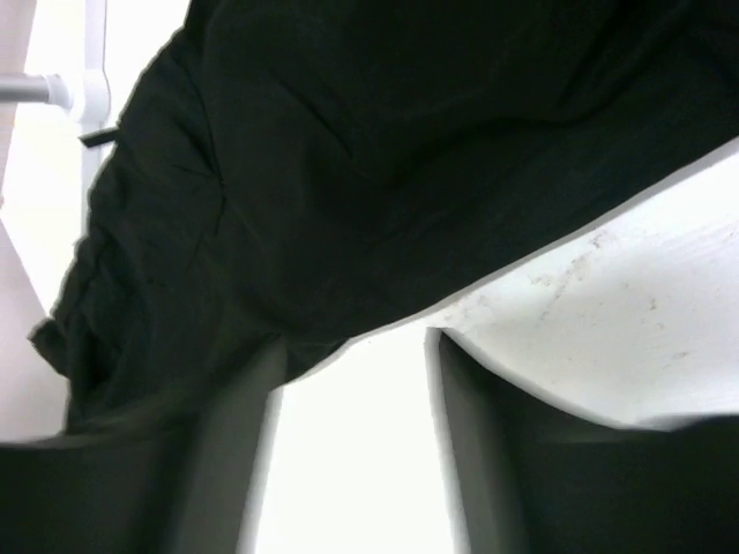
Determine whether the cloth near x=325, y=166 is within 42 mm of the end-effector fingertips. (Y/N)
N
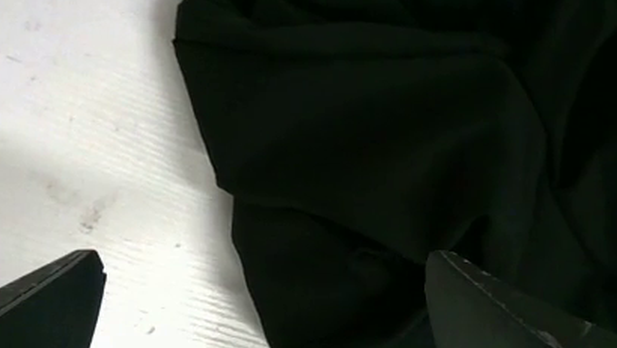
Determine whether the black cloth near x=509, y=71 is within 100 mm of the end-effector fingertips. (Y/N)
N
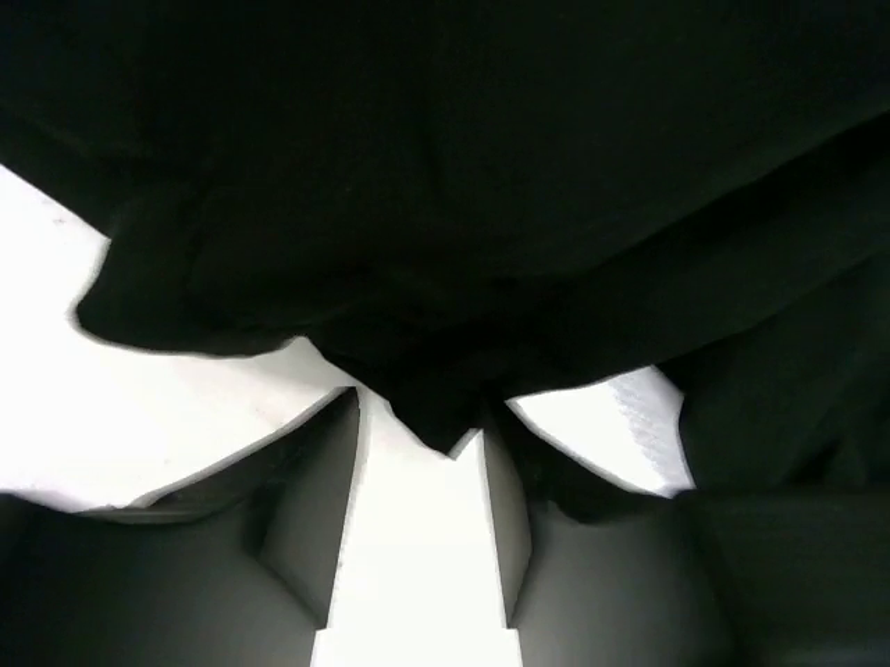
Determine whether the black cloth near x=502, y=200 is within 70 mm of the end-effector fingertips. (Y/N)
Y
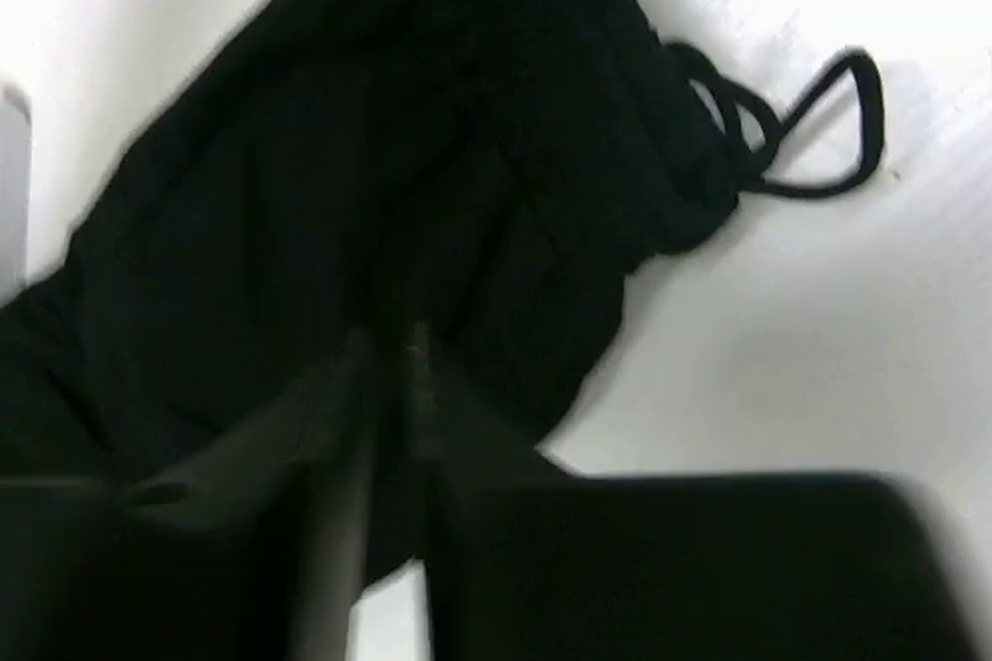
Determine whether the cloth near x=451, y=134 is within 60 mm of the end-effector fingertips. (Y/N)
N
